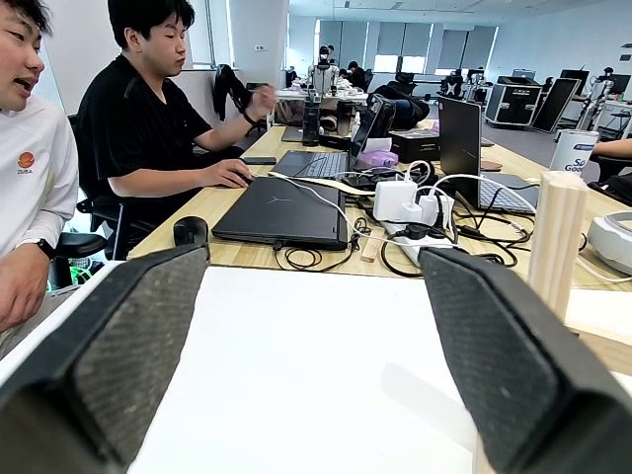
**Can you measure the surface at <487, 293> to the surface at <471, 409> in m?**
0.028

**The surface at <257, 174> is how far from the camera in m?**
0.975

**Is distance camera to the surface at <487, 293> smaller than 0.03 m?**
No

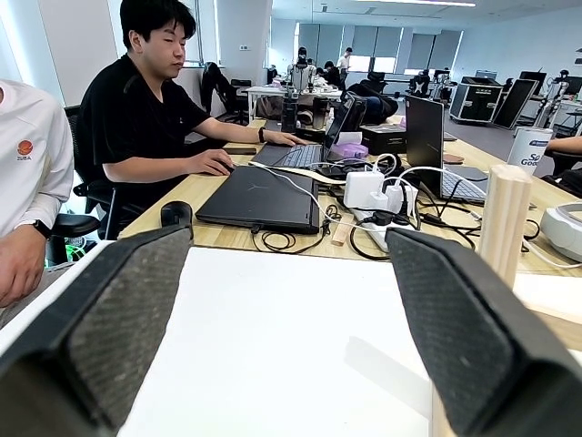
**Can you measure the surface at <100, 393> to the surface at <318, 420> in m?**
0.273

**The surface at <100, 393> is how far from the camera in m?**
0.056

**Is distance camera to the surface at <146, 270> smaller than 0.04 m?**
No

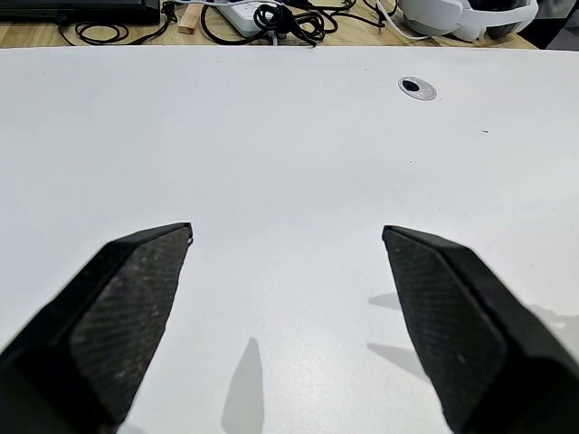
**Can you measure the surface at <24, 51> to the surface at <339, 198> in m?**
0.441

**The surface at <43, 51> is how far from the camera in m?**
0.345

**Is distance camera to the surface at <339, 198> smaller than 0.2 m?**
No

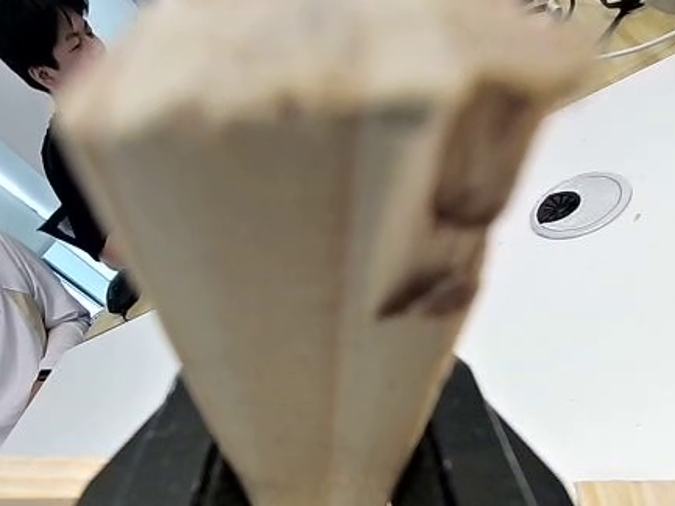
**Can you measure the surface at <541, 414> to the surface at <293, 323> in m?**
0.215

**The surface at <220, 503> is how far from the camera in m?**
0.058

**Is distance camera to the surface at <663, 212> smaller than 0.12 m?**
No

